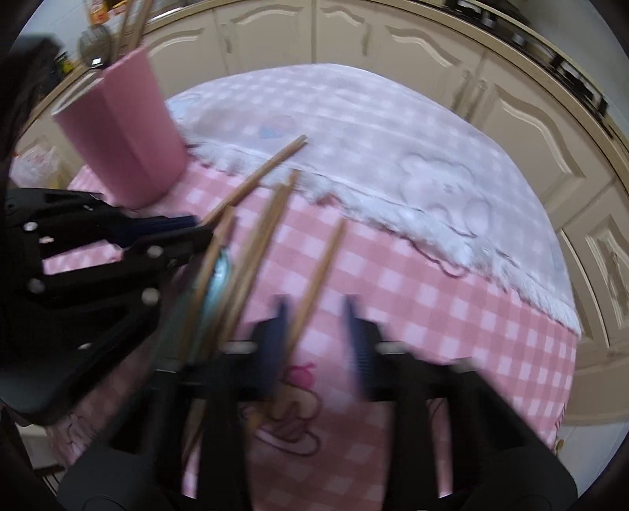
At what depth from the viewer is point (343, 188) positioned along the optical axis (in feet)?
0.511

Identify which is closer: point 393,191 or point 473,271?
point 473,271

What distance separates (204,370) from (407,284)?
0.111m

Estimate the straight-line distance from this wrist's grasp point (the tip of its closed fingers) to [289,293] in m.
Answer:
0.018

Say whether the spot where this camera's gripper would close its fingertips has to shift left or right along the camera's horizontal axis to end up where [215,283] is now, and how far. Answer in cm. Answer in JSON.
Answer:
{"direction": "left", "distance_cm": 5.8}

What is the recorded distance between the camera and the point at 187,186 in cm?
16.3

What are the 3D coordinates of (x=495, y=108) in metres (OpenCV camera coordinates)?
(0.428, -0.320, 0.395)

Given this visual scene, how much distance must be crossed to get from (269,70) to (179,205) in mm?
209

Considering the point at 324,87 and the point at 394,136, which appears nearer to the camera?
the point at 394,136

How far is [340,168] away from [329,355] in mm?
122

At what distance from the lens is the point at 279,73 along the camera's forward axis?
0.779 ft

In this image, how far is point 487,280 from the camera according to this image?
0.130 meters

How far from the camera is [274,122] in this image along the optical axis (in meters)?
0.190

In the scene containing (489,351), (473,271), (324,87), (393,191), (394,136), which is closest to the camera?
(489,351)

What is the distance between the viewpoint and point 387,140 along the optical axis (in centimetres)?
18.0

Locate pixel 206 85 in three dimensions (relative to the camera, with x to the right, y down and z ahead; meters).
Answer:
(-0.140, -0.200, 0.238)

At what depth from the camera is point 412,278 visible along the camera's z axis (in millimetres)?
132

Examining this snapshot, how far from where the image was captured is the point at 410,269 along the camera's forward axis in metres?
0.135

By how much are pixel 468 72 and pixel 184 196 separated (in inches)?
25.90

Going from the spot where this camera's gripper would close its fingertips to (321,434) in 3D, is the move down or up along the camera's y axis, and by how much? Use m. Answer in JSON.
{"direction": "down", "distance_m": 0.061}

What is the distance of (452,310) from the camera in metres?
0.123

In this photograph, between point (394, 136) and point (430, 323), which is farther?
point (394, 136)

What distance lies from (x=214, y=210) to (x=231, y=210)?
0.48 inches

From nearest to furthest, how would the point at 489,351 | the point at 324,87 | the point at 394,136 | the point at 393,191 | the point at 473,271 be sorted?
1. the point at 489,351
2. the point at 473,271
3. the point at 393,191
4. the point at 394,136
5. the point at 324,87

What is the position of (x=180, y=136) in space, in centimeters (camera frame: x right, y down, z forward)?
(-11.3, -8.8, 16.4)

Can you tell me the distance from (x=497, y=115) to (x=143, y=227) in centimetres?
67.2

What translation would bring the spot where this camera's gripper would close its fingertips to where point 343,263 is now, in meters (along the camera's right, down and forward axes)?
(0.014, -0.024, 0.008)
